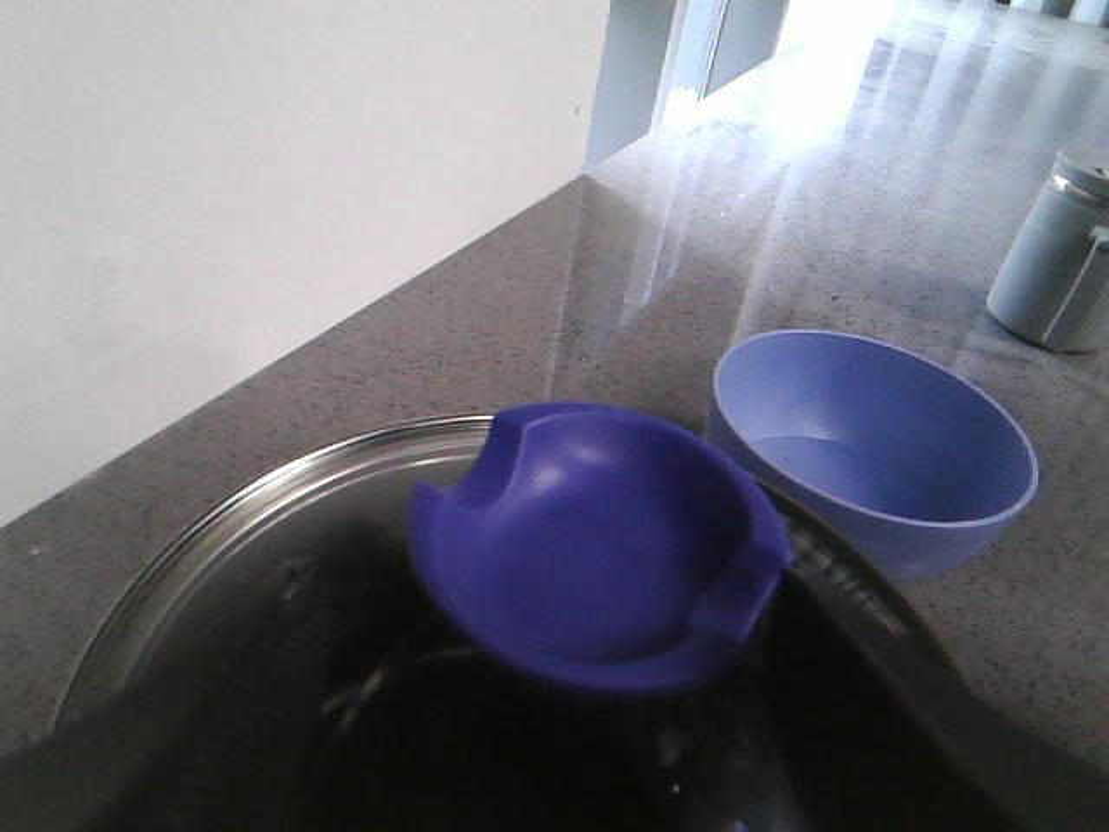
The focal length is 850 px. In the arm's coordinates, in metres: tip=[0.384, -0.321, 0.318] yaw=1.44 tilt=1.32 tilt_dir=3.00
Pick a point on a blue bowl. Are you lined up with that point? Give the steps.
Blue bowl: pixel (875, 437)
Where the gripper would land if lowered vertically: (549, 644)
Error right in the image ≈ 0.191 m
Error up in the image ≈ 0.284 m
Image right, in the arm's axes = (cos(yaw), sin(yaw)) = (cos(1.44), sin(1.44)) = (0.130, 0.991)
Image up, in the arm's axes = (-sin(yaw), cos(yaw)) = (-0.991, 0.130)
Move = error right · image right + error up · image up = 0.191 · (0.130, 0.991) + 0.284 · (-0.991, 0.130) = (-0.257, 0.226) m
Goal = tip + move = (0.384, -0.321) + (-0.257, 0.226) = (0.127, -0.095) m
Length of the move = √((-0.257)² + 0.226²) = 0.342 m
Lined up (within 0.02 m)? 0.342 ≥ 0.02, so no
